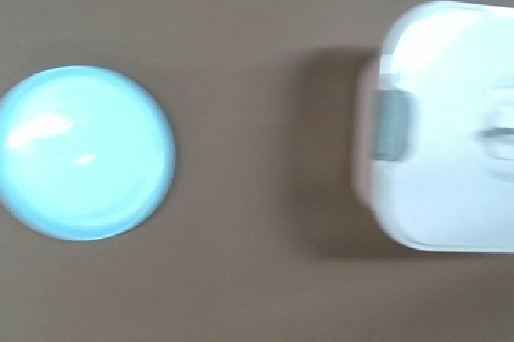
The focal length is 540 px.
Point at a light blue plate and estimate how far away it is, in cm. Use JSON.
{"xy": [77, 137], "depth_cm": 57.9}
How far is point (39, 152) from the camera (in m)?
0.573
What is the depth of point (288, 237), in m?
0.658
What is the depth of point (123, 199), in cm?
60.1
